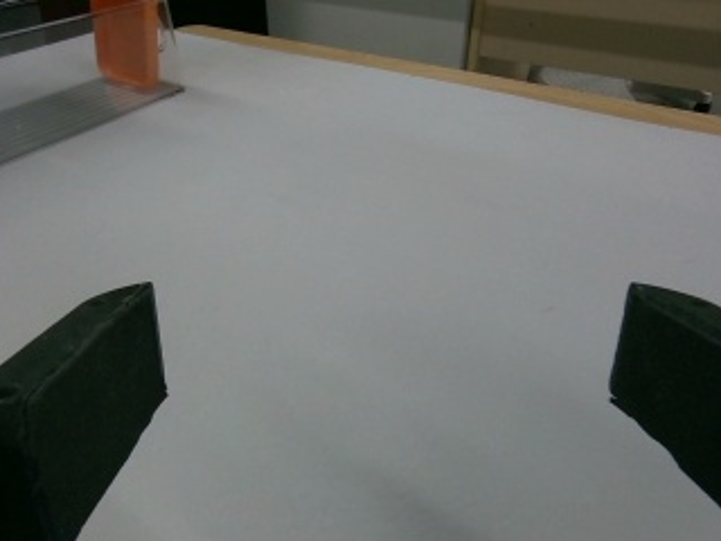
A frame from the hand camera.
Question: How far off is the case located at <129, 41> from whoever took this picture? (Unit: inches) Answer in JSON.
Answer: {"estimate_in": 14.4}

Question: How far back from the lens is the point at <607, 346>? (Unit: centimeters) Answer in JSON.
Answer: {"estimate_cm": 19.6}

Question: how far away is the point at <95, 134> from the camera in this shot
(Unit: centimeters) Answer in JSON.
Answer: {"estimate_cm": 34.8}

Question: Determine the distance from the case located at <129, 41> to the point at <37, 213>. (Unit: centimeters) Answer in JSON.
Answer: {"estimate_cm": 17.3}

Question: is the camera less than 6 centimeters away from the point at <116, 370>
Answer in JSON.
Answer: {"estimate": false}

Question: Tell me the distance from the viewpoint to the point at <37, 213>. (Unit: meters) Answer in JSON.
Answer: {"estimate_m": 0.269}

